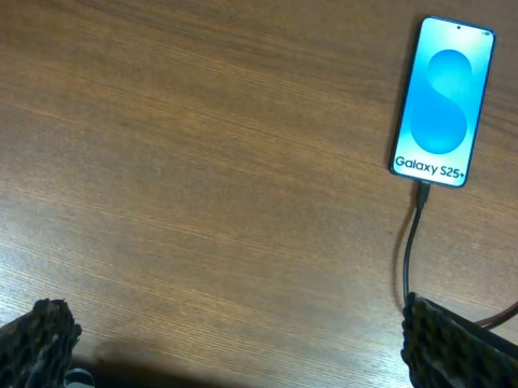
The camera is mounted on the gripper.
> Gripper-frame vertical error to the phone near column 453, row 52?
Up by 5 centimeters.
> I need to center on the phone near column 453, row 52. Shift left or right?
Right.
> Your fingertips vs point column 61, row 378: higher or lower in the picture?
Higher.
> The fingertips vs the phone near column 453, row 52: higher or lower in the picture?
Lower.
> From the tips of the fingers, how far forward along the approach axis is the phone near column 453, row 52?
29 centimeters.
